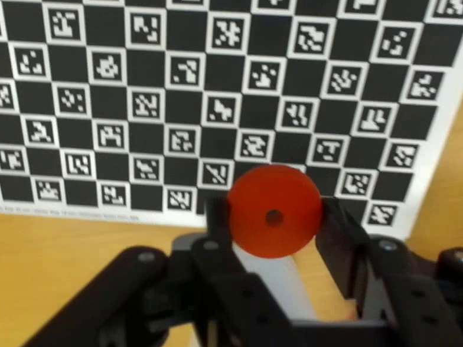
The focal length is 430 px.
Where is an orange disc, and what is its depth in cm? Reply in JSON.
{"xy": [273, 196], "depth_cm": 15.9}
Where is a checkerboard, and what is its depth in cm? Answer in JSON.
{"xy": [111, 75], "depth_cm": 22.3}
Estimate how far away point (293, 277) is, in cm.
25.2
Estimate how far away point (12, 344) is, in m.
0.336
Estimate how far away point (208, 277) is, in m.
0.106
